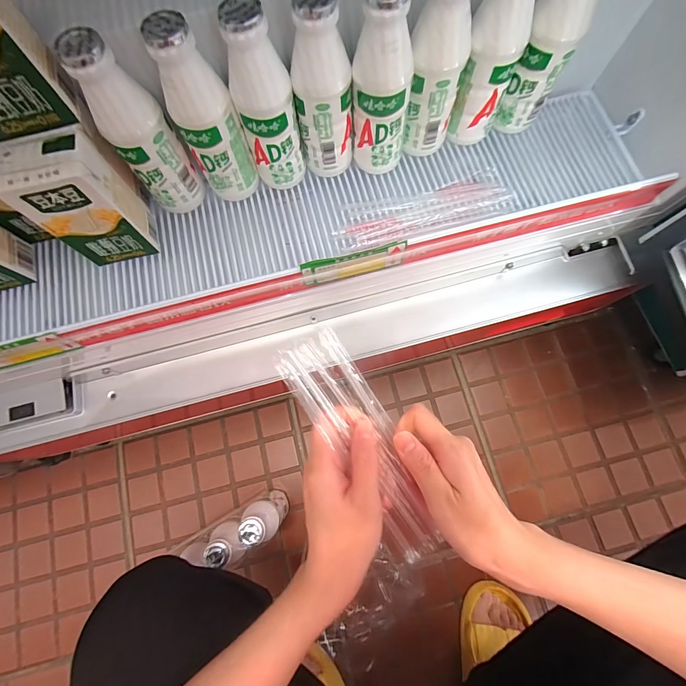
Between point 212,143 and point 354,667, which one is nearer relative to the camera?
point 212,143

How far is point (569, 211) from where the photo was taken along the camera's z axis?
0.326 metres

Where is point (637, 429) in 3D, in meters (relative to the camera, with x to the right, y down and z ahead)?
(0.508, 0.149, 0.568)

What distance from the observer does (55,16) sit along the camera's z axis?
0.782 feet

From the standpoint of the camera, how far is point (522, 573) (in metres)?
0.203

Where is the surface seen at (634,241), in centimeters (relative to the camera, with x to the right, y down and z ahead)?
(35.2, -12.3, 39.8)

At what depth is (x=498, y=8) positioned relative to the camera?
250 millimetres

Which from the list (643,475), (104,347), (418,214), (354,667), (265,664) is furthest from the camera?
(643,475)

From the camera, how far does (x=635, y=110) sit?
0.356 m

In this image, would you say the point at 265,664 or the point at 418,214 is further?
the point at 418,214

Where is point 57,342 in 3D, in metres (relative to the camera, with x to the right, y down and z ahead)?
(-0.262, 0.000, 0.302)

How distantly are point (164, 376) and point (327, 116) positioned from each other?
1.140ft

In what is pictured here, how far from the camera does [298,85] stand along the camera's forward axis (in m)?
0.268

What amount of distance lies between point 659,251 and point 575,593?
1.183ft

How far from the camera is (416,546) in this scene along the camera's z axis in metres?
0.235

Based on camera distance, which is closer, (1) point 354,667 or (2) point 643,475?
(1) point 354,667

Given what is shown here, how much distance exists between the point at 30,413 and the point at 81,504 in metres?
0.259

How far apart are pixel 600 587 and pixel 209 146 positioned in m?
0.426

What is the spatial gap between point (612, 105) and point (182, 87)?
0.456 meters

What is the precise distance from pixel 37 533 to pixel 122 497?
14.1 centimetres

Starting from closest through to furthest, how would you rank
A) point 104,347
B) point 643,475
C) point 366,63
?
point 366,63
point 104,347
point 643,475

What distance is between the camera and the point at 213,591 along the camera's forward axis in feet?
1.032

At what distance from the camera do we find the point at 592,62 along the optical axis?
379 mm
